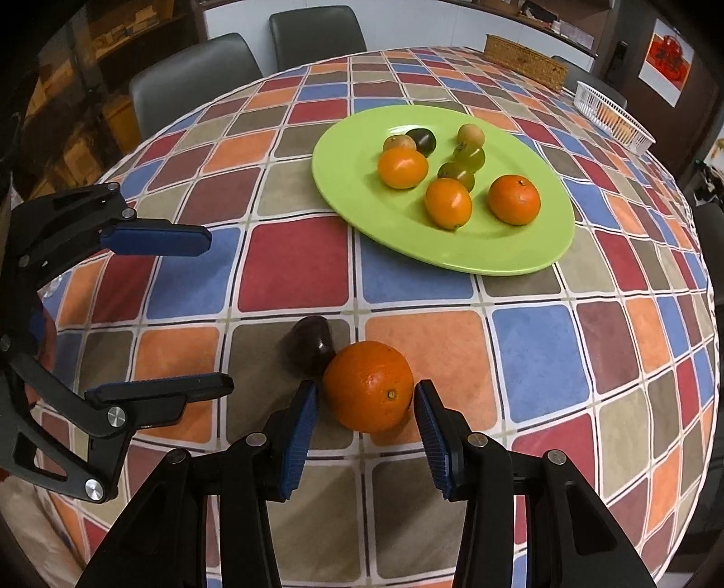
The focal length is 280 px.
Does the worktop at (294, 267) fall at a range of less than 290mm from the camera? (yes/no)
yes
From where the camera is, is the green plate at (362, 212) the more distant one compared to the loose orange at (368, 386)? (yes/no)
yes
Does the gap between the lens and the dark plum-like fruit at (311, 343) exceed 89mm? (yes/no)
yes
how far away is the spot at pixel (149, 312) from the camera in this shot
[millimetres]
151mm
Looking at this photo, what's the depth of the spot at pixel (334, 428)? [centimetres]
13cm
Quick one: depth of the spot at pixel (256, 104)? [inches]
11in
